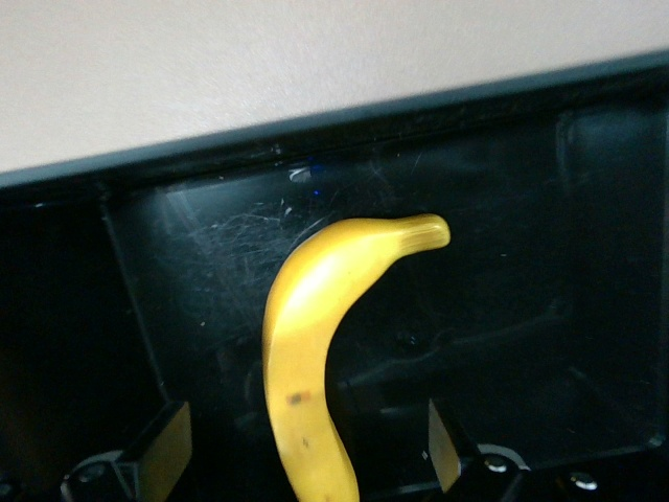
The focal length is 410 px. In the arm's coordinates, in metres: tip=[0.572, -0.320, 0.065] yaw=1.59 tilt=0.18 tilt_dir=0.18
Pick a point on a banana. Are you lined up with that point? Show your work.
Banana: at (308, 346)
Spot straight below the gripper: (314, 367)
Offset right in the picture ≈ -0.003 m
Offset up in the picture ≈ 0.011 m
Picture right, in the arm's axes = (cos(yaw), sin(yaw)) = (cos(1.59), sin(1.59)) = (-0.019, 1.000)
Picture up, in the arm's axes = (-sin(yaw), cos(yaw)) = (-1.000, -0.019)
Move = offset right × picture right + offset up × picture up = -0.003 × (-0.019, 1.000) + 0.011 × (-1.000, -0.019) = (-0.011, -0.003) m
Goal = tip + move = (0.572, -0.320) + (-0.011, -0.003) = (0.561, -0.323) m
Distance to move = √((-0.011)² + (-0.003)²) = 0.011 m
Lined up (within 0.02 m)? 0.011 < 0.02, so yes
